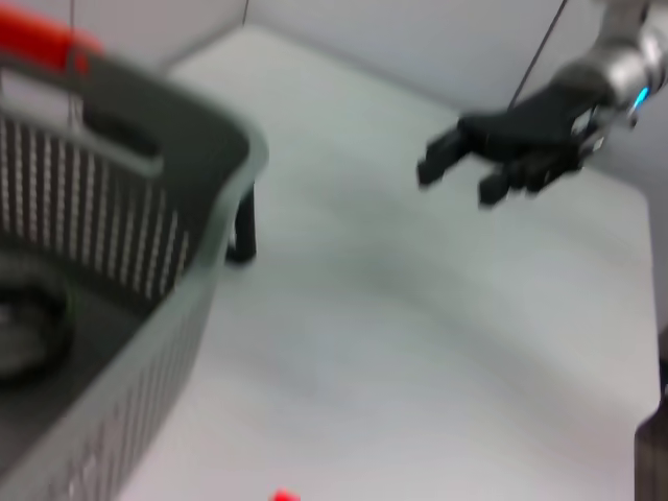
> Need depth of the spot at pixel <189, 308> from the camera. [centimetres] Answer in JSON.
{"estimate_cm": 27.2}
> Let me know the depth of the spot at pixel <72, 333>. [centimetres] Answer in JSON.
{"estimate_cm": 41.5}
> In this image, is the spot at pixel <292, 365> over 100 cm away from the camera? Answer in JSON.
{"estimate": false}
